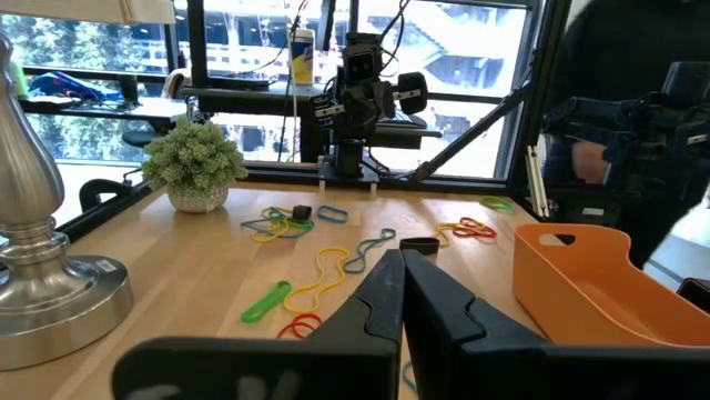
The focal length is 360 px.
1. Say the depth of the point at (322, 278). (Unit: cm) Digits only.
42.9
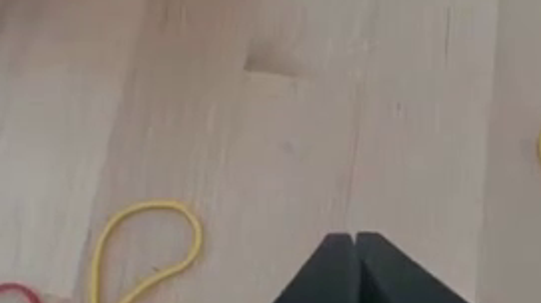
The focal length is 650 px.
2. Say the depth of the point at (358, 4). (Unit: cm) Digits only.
25.8
